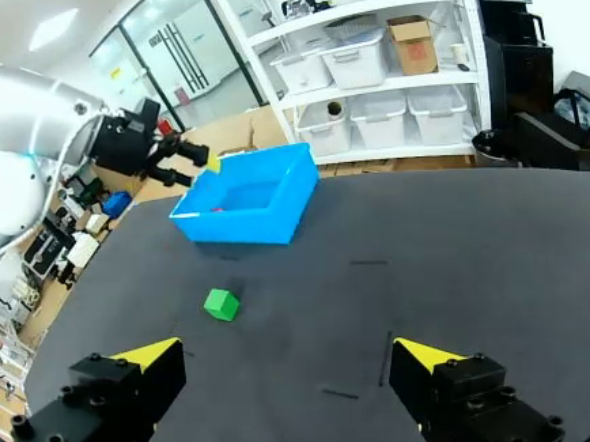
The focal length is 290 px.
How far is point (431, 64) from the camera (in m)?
1.033
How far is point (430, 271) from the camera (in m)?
0.299
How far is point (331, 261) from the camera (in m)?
0.366
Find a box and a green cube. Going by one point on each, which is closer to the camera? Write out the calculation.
Box: at (250, 195), depth ≈ 54.9 cm
Green cube: at (222, 305), depth ≈ 34.7 cm
Comparison: 34.7 < 54.9
Closer: green cube
